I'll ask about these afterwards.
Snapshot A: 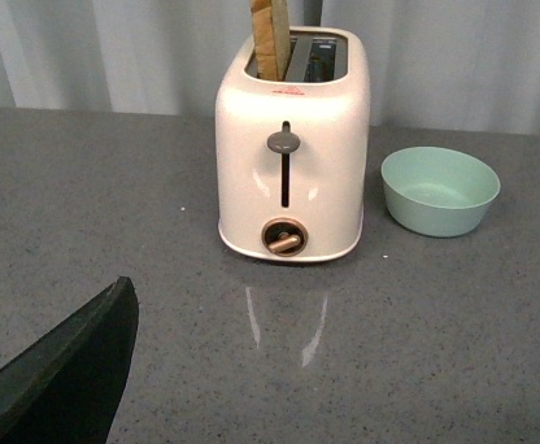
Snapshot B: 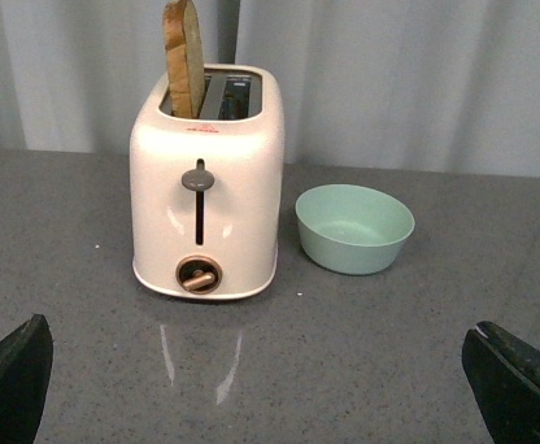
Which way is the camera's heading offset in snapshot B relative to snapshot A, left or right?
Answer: Right
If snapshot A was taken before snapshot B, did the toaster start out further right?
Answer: Yes
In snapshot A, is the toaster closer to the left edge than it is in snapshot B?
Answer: No
